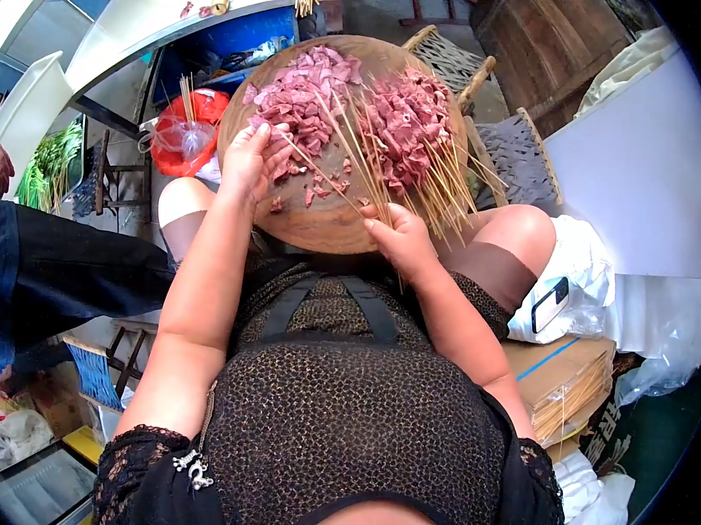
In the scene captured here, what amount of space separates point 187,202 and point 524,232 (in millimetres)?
517

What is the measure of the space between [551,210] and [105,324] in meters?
1.592

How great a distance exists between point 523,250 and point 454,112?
28.7cm

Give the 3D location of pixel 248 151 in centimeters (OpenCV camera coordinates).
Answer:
(-13.3, -14.8, 31.8)

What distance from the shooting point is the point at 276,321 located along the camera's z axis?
318 millimetres

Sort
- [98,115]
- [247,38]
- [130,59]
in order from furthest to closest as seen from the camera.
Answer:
[247,38] → [98,115] → [130,59]

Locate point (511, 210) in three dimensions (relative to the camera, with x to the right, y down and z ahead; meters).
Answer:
(0.266, -0.082, 0.380)

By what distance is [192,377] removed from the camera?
21.1 cm

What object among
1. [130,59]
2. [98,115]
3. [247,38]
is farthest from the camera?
[247,38]

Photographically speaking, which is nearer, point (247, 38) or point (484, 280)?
point (484, 280)

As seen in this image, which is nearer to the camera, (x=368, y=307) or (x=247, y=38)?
(x=368, y=307)

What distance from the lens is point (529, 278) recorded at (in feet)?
1.134

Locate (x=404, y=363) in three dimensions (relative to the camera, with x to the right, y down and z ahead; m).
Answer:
(0.050, 0.091, 0.228)

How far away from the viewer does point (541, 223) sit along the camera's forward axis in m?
0.333

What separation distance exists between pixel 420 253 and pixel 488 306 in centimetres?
14.3

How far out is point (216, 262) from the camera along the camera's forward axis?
28.6cm

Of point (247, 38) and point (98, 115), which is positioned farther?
point (247, 38)

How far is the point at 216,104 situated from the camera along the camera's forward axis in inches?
21.30

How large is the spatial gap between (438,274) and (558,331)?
1.678 ft

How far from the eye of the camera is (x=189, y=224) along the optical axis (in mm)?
365

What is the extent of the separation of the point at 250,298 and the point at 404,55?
1.827ft

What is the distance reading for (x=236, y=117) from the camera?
439 mm

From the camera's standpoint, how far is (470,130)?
0.551m
